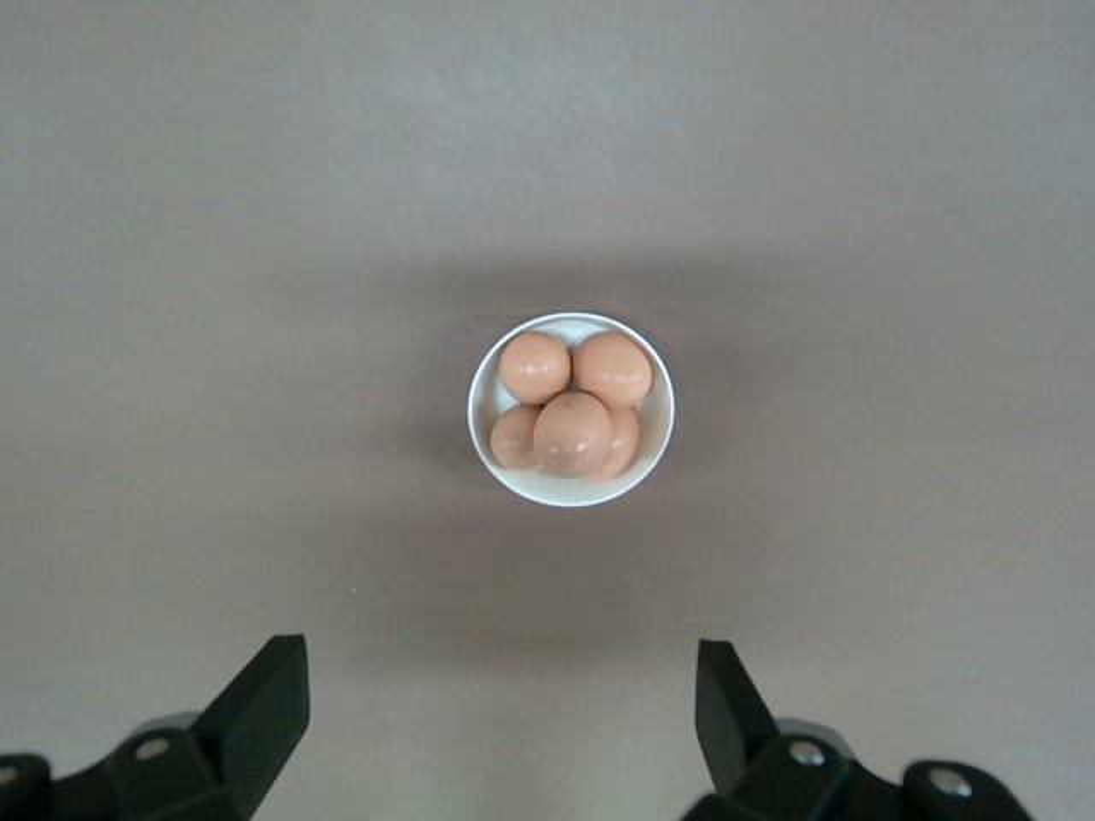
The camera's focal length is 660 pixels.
Looking at the white bowl near column 488, row 401, how wide is it?
1. 9.9 inches
2. 4.8 inches
Answer: 2
The brown egg near column 572, row 437 is how far from the topmost egg near column 534, row 366?
1. 0.2 inches
2. 0.5 inches
3. 0.9 inches
4. 1.8 inches
Answer: 4
Edge to edge, how wide is the brown egg near column 572, row 437?
1. 1.7 inches
2. 0.4 inches
3. 0.6 inches
4. 1.1 inches
Answer: 1
How wide is the topmost egg near column 534, row 366, so I know how far to open the claw?
1. 1.0 inches
2. 1.6 inches
3. 0.6 inches
4. 2.6 inches
Answer: 2
What's the camera depth reading for the brown egg near column 572, row 437?
1. 14.6 inches
2. 8.9 inches
Answer: 1
